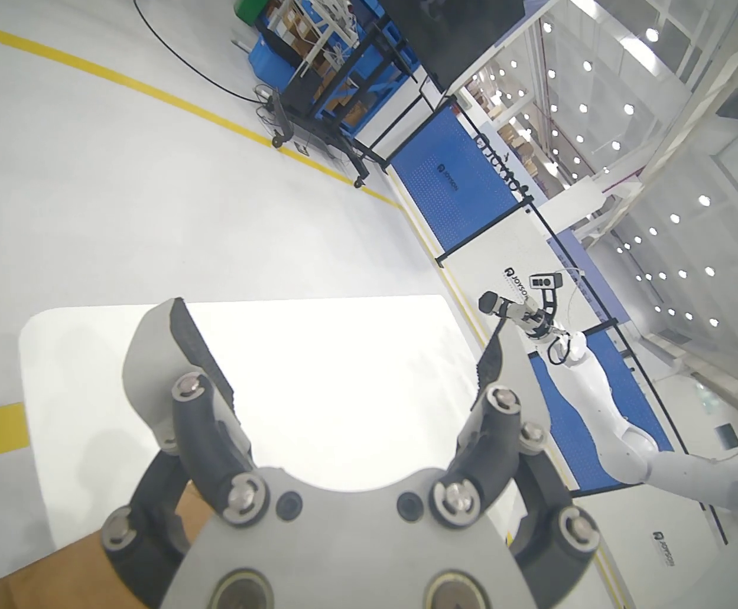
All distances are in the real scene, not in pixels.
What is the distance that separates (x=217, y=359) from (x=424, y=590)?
0.308 m

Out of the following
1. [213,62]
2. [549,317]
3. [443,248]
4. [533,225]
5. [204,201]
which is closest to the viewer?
[549,317]

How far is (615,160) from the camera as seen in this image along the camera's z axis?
4936 mm

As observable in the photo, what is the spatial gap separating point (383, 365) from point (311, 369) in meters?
0.181

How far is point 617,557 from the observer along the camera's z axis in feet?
8.620

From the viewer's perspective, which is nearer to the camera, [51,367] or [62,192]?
[51,367]

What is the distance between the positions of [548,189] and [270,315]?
6405mm

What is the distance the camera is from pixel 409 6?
5.847 ft

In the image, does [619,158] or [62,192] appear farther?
[619,158]

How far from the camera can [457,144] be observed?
134.29 inches

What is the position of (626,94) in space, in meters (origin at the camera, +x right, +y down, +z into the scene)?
(3.591, -2.913, 3.742)

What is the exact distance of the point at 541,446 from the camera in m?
0.080

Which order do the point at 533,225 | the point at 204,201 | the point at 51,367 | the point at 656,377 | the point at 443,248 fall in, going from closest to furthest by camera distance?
the point at 51,367 < the point at 204,201 < the point at 533,225 < the point at 443,248 < the point at 656,377

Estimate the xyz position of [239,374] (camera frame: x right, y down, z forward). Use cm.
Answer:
(-14.6, 7.9, 30.9)

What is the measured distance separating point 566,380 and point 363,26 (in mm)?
3388

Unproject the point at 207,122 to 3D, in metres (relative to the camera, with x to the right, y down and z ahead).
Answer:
(-0.917, -1.039, 1.521)

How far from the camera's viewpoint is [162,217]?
3.343 ft

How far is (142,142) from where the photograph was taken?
1113mm

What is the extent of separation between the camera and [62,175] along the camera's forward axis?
0.801m

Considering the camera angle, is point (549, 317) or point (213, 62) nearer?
point (549, 317)

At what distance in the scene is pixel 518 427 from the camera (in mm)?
80

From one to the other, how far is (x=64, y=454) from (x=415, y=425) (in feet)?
1.590

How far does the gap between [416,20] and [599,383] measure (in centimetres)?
249.0
